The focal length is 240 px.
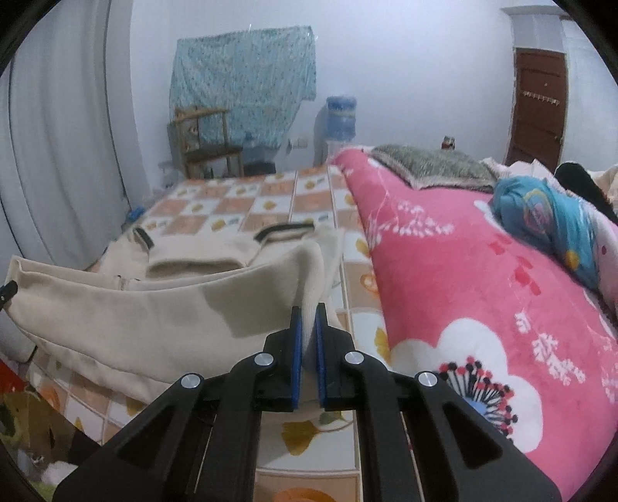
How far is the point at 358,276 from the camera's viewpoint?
1.117ft

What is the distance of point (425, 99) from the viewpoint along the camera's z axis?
63.11 inches

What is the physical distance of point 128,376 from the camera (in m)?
0.139

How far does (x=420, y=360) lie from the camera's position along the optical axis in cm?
21.7

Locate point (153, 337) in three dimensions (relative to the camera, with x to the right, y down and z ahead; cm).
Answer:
(-11.5, 6.2, 14.5)

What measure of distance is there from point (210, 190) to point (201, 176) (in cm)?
139.5

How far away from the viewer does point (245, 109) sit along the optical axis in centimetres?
173.9

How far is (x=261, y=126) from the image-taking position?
6.044 feet

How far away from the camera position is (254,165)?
174.4 cm

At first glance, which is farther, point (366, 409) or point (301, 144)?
point (301, 144)

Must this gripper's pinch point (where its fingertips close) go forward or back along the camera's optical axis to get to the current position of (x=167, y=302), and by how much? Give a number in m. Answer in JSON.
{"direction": "forward", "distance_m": 0.025}

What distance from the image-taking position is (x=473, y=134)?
1767mm

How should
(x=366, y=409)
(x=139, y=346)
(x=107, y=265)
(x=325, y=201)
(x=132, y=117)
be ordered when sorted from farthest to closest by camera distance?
(x=132, y=117), (x=325, y=201), (x=107, y=265), (x=139, y=346), (x=366, y=409)

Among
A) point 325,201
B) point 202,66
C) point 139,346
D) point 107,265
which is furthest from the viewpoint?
point 202,66

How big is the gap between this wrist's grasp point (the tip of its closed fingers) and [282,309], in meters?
0.019

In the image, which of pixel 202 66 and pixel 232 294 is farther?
pixel 202 66

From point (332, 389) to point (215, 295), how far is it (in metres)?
0.111

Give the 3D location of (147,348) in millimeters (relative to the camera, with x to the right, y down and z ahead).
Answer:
(-122, 71, 143)

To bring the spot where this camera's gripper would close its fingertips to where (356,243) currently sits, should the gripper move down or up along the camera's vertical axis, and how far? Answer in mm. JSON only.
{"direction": "up", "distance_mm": 57}

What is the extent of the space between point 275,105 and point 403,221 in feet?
6.065

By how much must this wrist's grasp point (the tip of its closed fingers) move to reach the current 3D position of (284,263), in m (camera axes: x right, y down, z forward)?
(-0.014, -0.032, 0.008)

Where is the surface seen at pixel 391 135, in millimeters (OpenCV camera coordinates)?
(763, -1071, 1837)

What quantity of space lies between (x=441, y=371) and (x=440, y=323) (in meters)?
0.060

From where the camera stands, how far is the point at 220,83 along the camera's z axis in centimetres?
156.1

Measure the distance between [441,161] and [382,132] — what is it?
56.88 inches

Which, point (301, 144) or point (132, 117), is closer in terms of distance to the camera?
point (132, 117)

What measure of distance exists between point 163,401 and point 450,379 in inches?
9.49
